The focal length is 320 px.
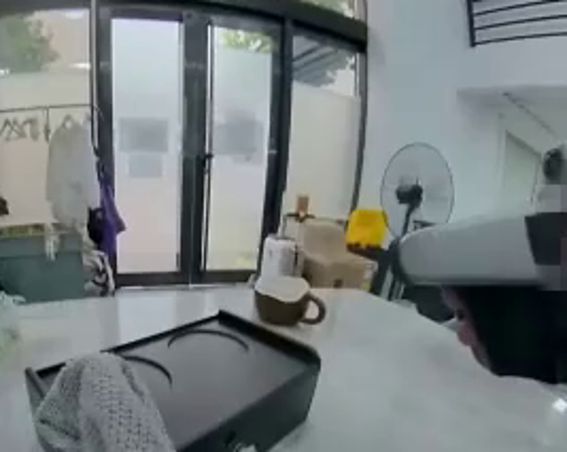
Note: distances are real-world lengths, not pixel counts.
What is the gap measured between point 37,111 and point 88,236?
39.93 inches

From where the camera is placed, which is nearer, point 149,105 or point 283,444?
point 283,444

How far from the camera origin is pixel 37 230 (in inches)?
83.02

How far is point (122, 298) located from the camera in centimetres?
56.5

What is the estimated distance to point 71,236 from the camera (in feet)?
5.82

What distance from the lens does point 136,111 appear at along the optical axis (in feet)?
8.32

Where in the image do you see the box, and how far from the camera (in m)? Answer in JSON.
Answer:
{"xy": [215, 389], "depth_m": 0.233}

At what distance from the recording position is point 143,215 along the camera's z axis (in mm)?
2656

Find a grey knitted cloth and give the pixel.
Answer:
(115, 431)

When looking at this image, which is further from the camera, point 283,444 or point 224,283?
point 224,283

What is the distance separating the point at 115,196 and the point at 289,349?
2.63 metres

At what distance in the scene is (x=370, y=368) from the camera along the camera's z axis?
0.46m

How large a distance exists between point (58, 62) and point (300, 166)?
2316 mm

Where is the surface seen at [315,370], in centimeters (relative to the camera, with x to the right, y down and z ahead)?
(3.7, 13.5, 30.4)

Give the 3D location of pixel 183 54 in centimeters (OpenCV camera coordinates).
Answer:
(-72.4, -149.5, 267.4)

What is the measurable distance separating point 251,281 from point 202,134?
1.41 m

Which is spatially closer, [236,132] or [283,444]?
[283,444]

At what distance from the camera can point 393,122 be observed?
340.7 cm

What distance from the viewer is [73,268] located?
5.874 feet
